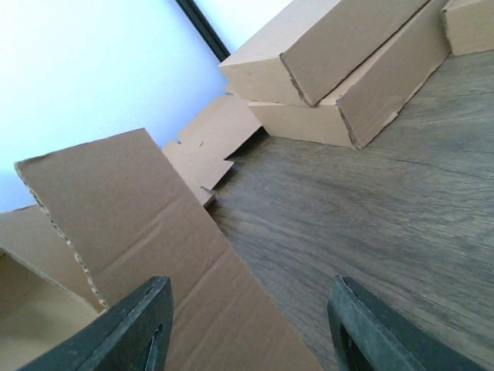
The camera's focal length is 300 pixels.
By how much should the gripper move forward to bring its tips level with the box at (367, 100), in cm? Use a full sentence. For the fingertips to be even with the box at (367, 100), the arm must advance 23.8cm.
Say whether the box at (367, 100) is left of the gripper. Nope
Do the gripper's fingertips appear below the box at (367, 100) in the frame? Yep.
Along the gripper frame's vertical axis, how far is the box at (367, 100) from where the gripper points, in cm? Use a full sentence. The gripper's vertical error to the box at (367, 100), expressed in its own frame, is 2.1cm up.
